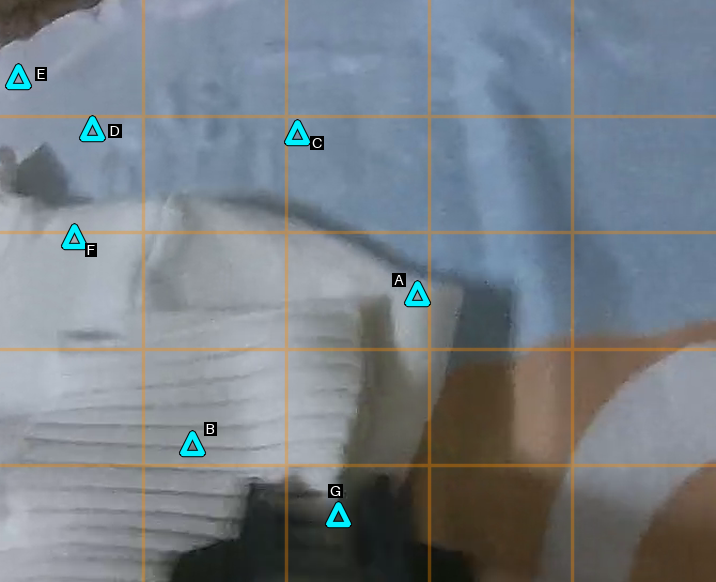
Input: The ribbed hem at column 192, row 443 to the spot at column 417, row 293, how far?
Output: around 57 millimeters
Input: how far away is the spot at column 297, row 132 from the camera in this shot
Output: around 203 millimeters
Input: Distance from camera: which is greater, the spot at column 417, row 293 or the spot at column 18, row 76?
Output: the spot at column 18, row 76
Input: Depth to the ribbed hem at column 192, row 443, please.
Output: around 129 millimeters
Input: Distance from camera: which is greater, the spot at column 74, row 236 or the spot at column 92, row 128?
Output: the spot at column 92, row 128
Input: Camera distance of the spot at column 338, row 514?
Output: around 114 millimeters
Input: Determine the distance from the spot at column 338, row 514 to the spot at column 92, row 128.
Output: around 196 millimeters
